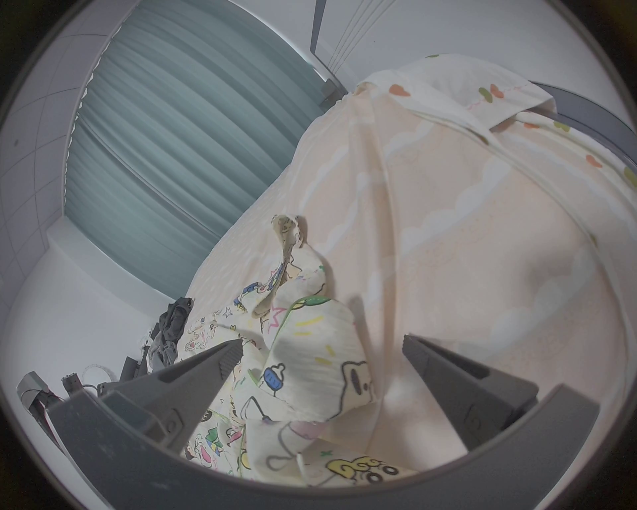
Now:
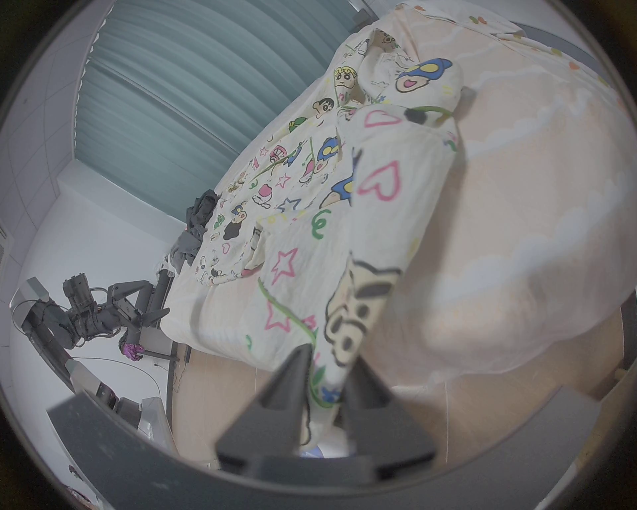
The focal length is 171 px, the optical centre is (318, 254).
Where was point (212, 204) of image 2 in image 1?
[183, 317]
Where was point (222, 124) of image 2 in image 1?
[200, 206]
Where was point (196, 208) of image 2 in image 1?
[168, 320]
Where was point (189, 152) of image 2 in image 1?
[170, 231]
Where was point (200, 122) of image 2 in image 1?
[178, 203]
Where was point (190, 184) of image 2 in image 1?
[173, 261]
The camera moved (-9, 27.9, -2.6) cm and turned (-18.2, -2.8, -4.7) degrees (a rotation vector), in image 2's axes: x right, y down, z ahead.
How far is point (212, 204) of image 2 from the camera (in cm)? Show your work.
Same point in image 1: (183, 317)
Lens distortion: too large to triangulate
Depth by eye: about 78.6 cm
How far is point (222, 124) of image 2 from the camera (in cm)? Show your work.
Same point in image 1: (200, 206)
Lens distortion: too large to triangulate
Depth by eye: about 128.4 cm
